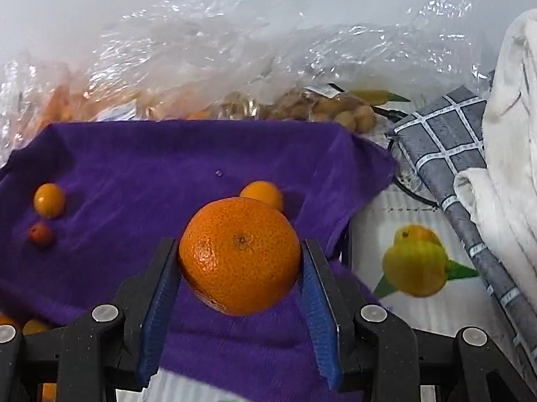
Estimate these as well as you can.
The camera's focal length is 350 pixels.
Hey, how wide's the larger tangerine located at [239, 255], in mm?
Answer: That'd be about 37 millimeters.
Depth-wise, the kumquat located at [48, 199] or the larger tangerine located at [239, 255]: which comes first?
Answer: The larger tangerine, by the look of it.
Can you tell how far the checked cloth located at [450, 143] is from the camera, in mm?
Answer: Its depth is about 250 millimeters.
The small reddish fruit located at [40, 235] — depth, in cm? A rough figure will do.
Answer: 26 centimeters, roughly.
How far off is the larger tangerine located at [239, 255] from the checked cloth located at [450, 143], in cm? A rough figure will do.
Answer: Around 23 centimeters, point to point.
